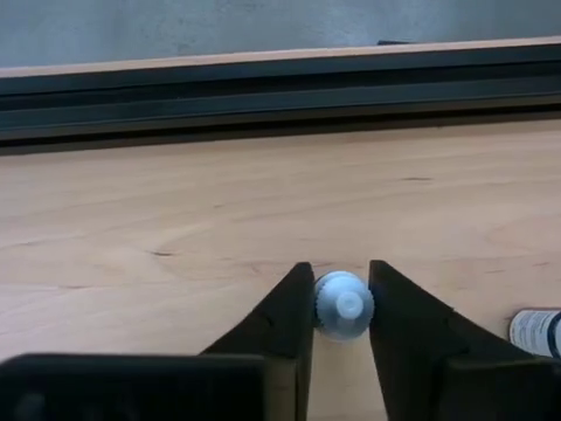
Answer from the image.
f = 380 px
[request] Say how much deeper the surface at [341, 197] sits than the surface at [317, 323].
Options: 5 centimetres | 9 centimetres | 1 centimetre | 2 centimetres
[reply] 5 centimetres
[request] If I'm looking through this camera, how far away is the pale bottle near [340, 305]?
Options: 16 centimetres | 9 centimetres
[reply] 9 centimetres
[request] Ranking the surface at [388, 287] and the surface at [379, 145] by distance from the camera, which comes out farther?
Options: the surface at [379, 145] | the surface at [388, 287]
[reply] the surface at [379, 145]
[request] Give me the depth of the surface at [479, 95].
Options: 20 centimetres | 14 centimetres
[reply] 14 centimetres
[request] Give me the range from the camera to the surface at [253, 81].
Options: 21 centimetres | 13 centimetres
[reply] 13 centimetres
